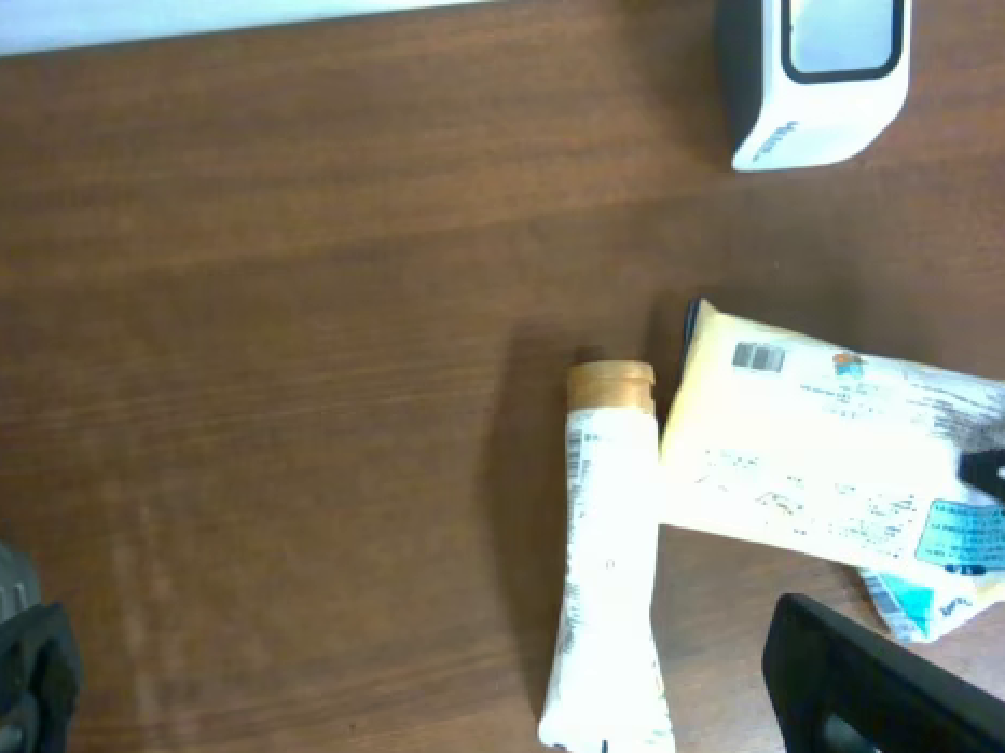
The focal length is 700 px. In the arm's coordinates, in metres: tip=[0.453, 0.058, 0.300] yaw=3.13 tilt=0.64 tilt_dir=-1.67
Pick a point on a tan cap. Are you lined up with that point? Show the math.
Tan cap: at (609, 385)
Where the gripper would land if it went straight down: (390, 545)
Gap right in the image ≈ 0.114 m
Gap up in the image ≈ 0.086 m
Image right, in the arm's axes = (cos(yaw), sin(yaw)) = (cos(3.13), sin(3.13)) = (-1.000, 0.012)
Image up, in the arm's axes = (-sin(yaw), cos(yaw)) = (-0.012, -1.000)
Move = gap right × image right + gap up × image up = 0.114 × (-1.000, 0.012) + 0.086 × (-0.012, -1.000) = (-0.115, -0.085) m
Target = tip + move = (0.453, 0.058) + (-0.115, -0.085) = (0.338, -0.027) m
Length of the move = √((-0.115)² + (-0.085)²) = 0.143 m
Lined up (within 0.02 m)? 0.143 ≥ 0.02, so no
